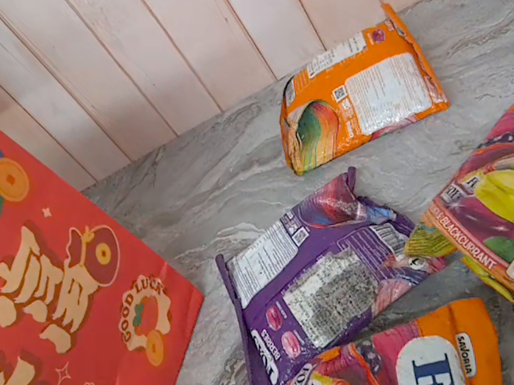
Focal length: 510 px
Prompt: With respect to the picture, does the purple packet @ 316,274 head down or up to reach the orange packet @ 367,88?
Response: Up

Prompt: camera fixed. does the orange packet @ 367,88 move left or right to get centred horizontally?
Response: Left

